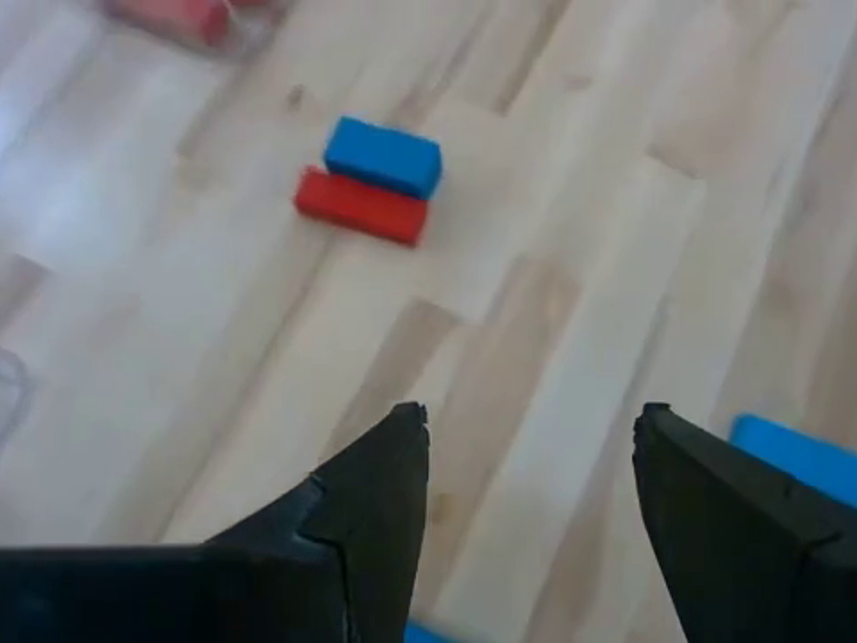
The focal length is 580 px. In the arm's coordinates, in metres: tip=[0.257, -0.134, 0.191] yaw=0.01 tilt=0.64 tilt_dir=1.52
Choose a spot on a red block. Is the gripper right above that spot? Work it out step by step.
Red block: at (334, 199)
Going straight down, the gripper lands at: (483, 472)
Error right in the image ~ -0.086 m
Error up in the image ~ 0.149 m
Image right, in the arm's axes = (cos(yaw), sin(yaw)) = (cos(0.01), sin(0.01)) = (1.000, 0.010)
Image up, in the arm's axes = (-sin(yaw), cos(yaw)) = (-0.010, 1.000)
Move = error right * image right + error up * image up = -0.086 * (1.000, 0.010) + 0.149 * (-0.010, 1.000) = (-0.087, 0.148) m
Target = tip + move = (0.257, -0.134) + (-0.087, 0.148) = (0.170, 0.014) m
Distance to move = sqrt((-0.087)**2 + 0.148**2) = 0.172 m
Lined up (within 0.02 m)? 0.172 >= 0.02, so no
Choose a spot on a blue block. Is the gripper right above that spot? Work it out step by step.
Blue block: at (377, 154)
Going straight down, the gripper lands at: (483, 472)
Error right in the image ~ -0.060 m
Error up in the image ~ 0.170 m
Image right, in the arm's axes = (cos(yaw), sin(yaw)) = (cos(0.01), sin(0.01)) = (1.000, 0.010)
Image up, in the arm's axes = (-sin(yaw), cos(yaw)) = (-0.010, 1.000)
Move = error right * image right + error up * image up = -0.060 * (1.000, 0.010) + 0.170 * (-0.010, 1.000) = (-0.062, 0.169) m
Target = tip + move = (0.257, -0.134) + (-0.062, 0.169) = (0.195, 0.035) m
Distance to move = sqrt((-0.062)**2 + 0.169**2) = 0.180 m
Lined up (within 0.02 m)? 0.180 >= 0.02, so no
